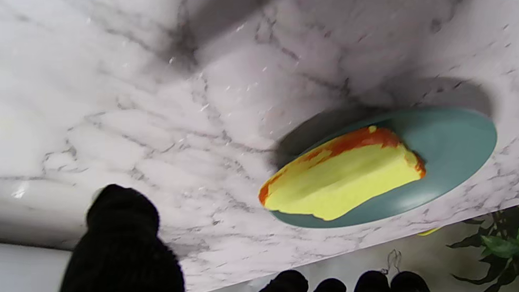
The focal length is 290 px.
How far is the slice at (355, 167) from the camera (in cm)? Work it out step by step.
Real size ≈ 10.4 cm
Edges: (268, 209), (405, 145)
Apparent size = sqrt((405 - 268)^2 + (209 - 145)^2) = 151 px
Depth = focal length * real size / apparent size = 290 * 10.4 / 151 = 20.0 cm
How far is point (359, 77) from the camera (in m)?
0.158
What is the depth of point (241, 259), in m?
0.425
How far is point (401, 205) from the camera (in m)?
0.294
